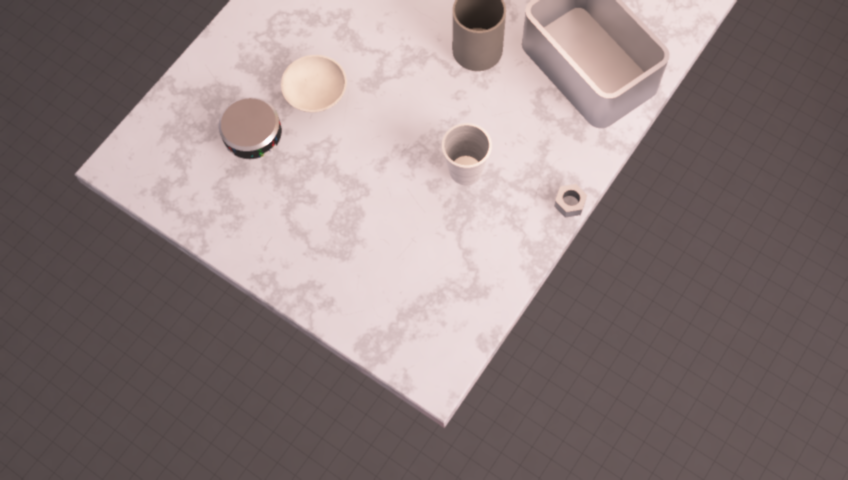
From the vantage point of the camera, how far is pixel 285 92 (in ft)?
4.94

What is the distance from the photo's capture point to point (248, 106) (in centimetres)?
147.8

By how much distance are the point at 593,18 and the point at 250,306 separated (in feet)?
3.66

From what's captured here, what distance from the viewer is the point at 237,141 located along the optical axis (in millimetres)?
1457

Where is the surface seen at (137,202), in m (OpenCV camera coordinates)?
(-0.398, -0.052, 1.464)

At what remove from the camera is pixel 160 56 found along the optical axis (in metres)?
2.60

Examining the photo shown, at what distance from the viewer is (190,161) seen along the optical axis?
1.49 m

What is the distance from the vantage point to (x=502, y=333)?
4.527 ft

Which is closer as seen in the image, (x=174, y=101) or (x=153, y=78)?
(x=174, y=101)

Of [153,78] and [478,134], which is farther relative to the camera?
[153,78]

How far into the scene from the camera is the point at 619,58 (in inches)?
60.33

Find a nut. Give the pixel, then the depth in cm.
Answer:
[575,193], 144.1 cm

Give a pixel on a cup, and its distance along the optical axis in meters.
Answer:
(466, 151), 1.466 meters

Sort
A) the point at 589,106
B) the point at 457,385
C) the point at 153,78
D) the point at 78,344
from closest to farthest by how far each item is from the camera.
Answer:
1. the point at 457,385
2. the point at 589,106
3. the point at 78,344
4. the point at 153,78

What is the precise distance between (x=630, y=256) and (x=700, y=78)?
503mm

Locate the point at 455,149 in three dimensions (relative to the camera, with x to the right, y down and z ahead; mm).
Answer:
(43, -125, 1453)

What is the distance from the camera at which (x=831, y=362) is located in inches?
89.20

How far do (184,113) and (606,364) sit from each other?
1151 millimetres
